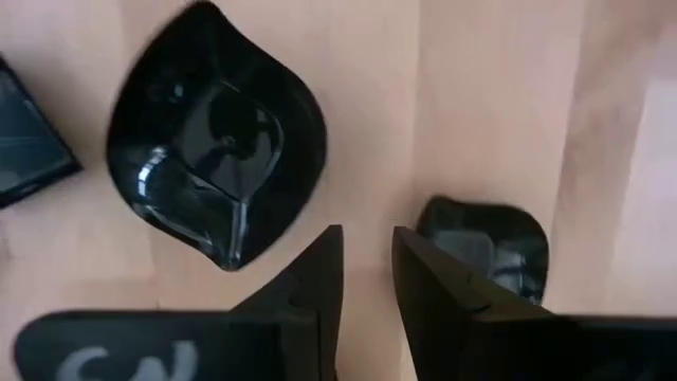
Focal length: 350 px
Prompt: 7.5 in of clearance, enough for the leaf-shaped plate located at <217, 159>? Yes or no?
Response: yes

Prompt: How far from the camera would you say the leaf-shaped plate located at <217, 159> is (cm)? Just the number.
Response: 14.1

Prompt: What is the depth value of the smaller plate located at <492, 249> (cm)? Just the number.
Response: 16.6

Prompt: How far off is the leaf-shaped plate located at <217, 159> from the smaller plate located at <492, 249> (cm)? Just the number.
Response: 13.3

